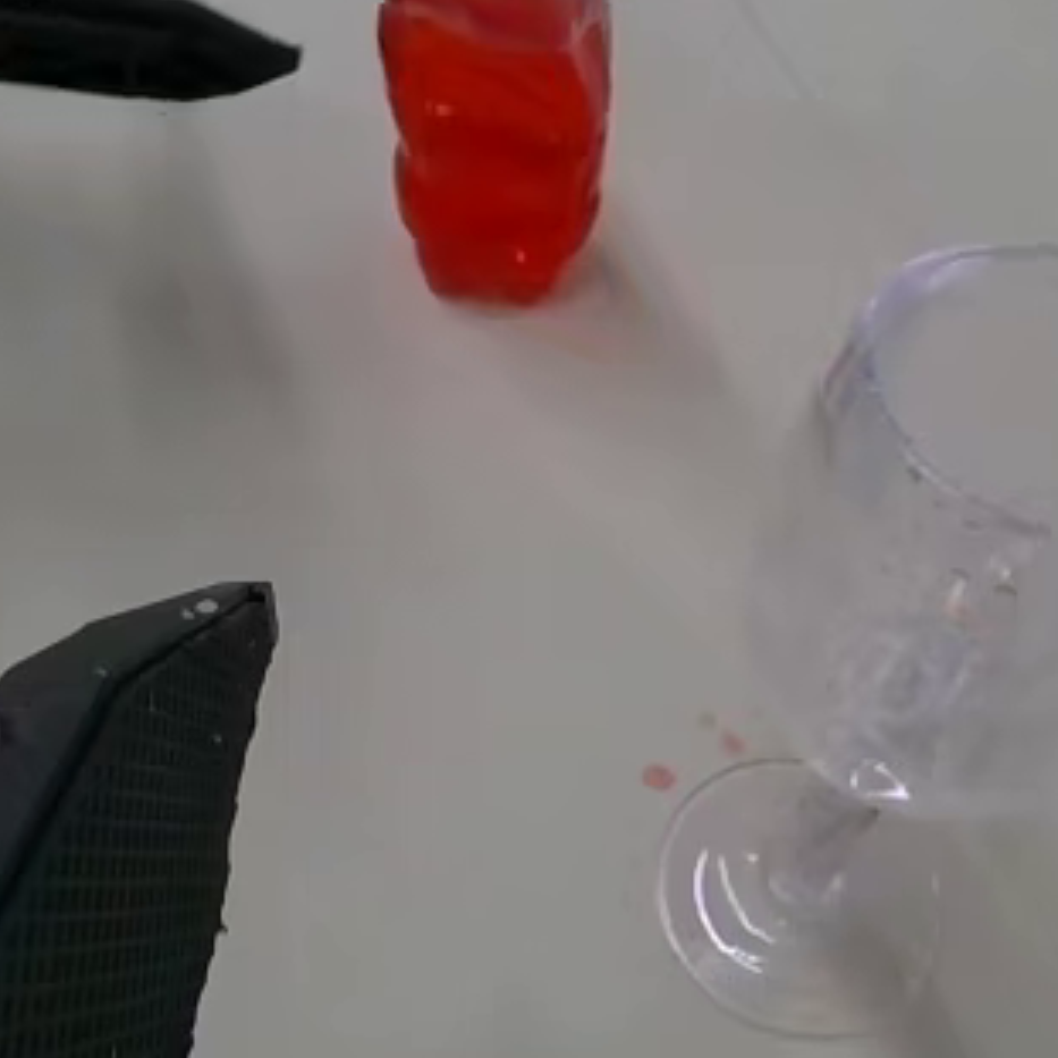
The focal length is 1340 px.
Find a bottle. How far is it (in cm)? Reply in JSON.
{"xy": [491, 25], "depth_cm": 34.7}
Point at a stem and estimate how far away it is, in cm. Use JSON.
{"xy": [811, 858], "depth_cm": 32.1}
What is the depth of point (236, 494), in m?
0.37
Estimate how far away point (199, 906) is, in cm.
8.7
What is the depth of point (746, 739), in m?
0.34
